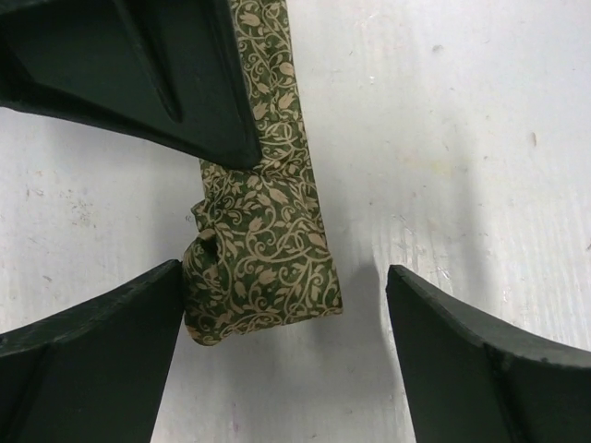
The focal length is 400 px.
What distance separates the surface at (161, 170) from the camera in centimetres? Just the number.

17.1

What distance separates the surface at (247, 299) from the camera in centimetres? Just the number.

13.1

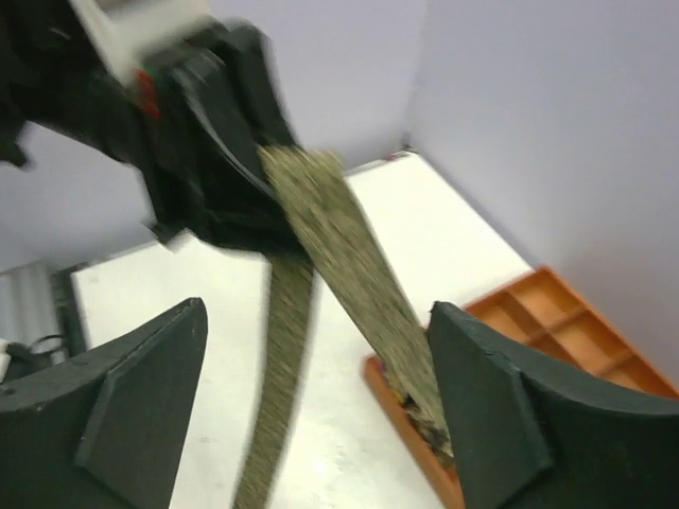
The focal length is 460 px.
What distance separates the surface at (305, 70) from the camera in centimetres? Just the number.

77.3

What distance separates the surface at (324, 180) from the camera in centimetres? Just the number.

20.8

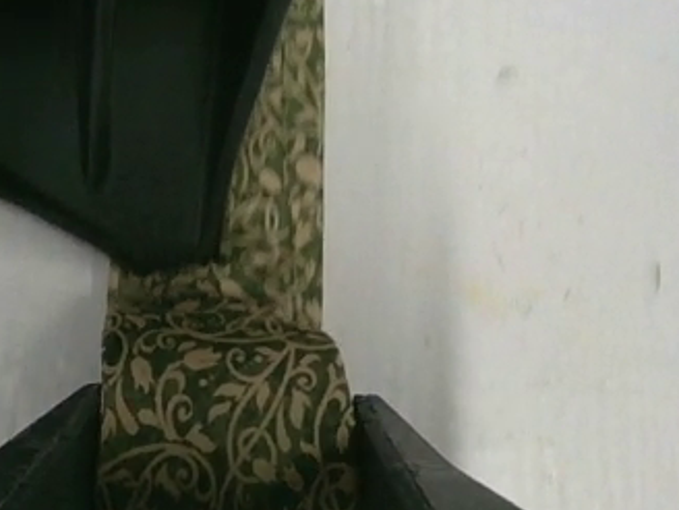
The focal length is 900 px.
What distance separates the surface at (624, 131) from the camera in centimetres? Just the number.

21.8

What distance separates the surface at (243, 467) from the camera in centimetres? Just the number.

12.9

